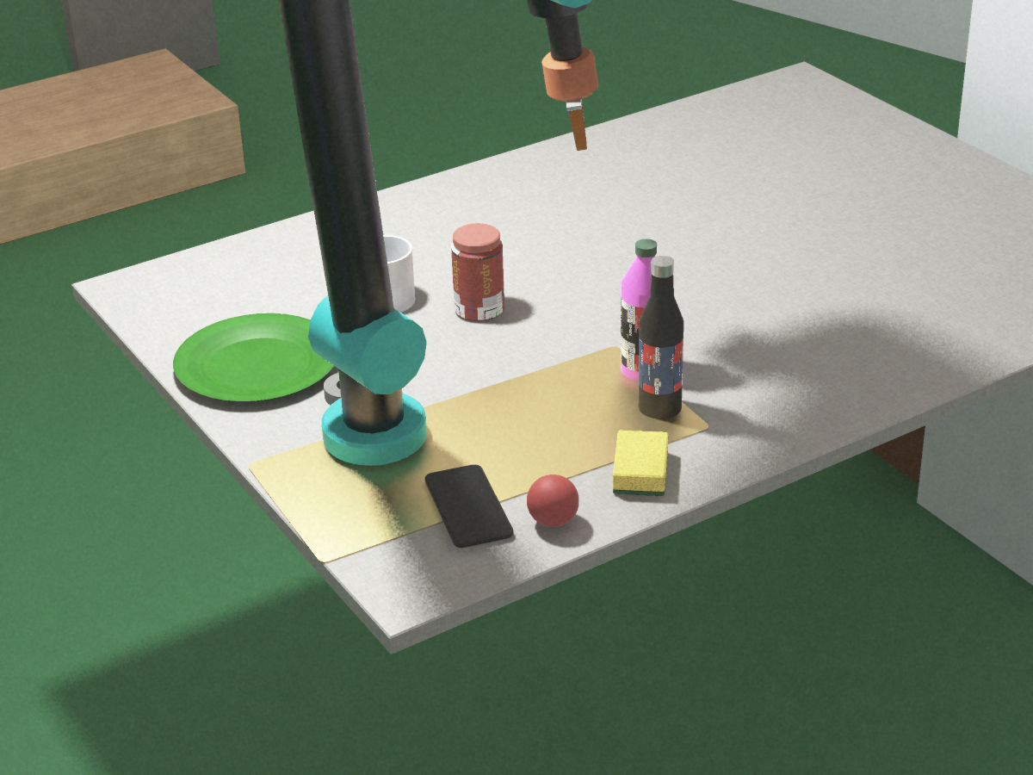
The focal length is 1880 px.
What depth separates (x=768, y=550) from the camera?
378.2 centimetres

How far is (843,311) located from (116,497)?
1818 mm

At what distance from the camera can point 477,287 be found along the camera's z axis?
2777 millimetres

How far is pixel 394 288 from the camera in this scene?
2.817 m

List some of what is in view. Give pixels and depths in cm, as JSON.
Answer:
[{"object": "jar", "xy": [478, 272], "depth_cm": 276.3}, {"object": "plate", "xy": [250, 358], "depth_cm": 273.7}]

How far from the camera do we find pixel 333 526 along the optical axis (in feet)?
7.863

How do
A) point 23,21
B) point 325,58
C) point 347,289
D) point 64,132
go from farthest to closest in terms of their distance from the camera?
1. point 23,21
2. point 64,132
3. point 347,289
4. point 325,58

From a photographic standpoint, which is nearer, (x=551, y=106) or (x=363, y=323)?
(x=363, y=323)

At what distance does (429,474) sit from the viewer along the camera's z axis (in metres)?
2.471

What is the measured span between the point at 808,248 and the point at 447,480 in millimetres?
830

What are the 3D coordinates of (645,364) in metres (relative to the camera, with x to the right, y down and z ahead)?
(0.174, -0.031, 2.545)

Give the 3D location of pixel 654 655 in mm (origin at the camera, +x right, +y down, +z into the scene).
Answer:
(259, 503, 3526)

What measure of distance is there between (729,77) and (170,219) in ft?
5.876

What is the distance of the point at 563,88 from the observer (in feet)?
8.239

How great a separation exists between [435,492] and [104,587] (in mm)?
1507

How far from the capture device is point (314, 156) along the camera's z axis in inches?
89.76

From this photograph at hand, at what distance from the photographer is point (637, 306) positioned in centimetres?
259.9

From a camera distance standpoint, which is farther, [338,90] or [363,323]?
[363,323]
